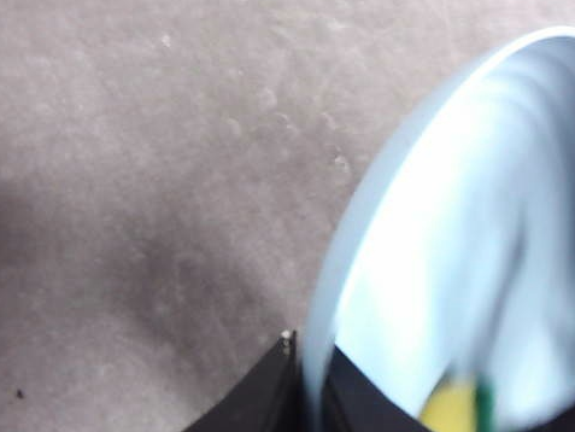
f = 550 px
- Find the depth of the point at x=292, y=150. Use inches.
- 14.2 inches.
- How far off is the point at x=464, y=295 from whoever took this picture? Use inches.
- 7.2 inches.
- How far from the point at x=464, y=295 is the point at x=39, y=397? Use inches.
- 7.3 inches.
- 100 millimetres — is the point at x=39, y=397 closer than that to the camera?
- No.
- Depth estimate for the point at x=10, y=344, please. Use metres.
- 0.243 metres.
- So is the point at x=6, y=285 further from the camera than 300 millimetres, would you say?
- No.
